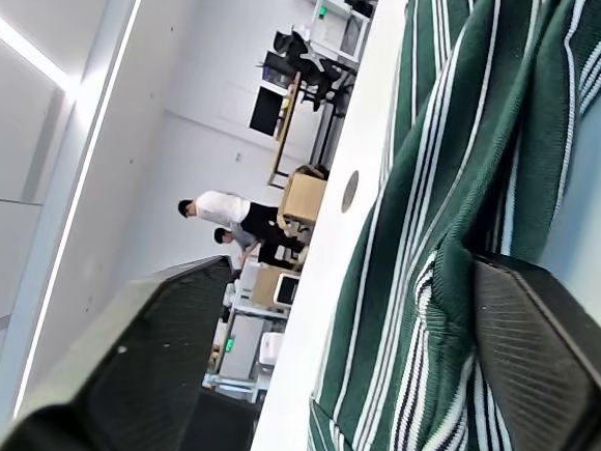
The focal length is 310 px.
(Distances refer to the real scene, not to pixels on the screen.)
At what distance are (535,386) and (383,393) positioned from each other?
9.2 centimetres

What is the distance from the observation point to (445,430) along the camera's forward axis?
7.7cm

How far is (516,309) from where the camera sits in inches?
2.47

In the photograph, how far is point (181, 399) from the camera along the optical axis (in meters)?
0.072

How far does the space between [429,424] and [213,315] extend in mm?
66

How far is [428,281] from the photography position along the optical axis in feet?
0.279

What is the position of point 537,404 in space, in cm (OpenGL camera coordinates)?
(4.6, -3.5, -5.6)

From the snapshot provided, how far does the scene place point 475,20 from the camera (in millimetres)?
127

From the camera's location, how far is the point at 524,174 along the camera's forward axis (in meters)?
0.095

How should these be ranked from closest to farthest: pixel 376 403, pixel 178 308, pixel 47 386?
pixel 47 386
pixel 178 308
pixel 376 403

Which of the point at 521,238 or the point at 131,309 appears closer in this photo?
the point at 131,309

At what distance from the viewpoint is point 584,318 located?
0.053 metres

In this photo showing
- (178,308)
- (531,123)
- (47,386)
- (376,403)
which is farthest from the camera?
(376,403)

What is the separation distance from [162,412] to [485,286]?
0.079 meters

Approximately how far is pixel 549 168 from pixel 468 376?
0.067m

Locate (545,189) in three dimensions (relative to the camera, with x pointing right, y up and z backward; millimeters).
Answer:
(75, 11, -92)

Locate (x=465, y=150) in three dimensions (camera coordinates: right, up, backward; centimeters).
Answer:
(6.5, 2.9, -12.1)

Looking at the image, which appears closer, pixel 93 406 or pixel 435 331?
pixel 93 406

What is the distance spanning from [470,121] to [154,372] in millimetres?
133

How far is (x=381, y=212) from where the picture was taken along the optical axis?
0.488 feet

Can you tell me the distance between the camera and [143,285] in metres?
0.069

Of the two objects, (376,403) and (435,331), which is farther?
(376,403)

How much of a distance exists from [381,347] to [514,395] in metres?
0.086
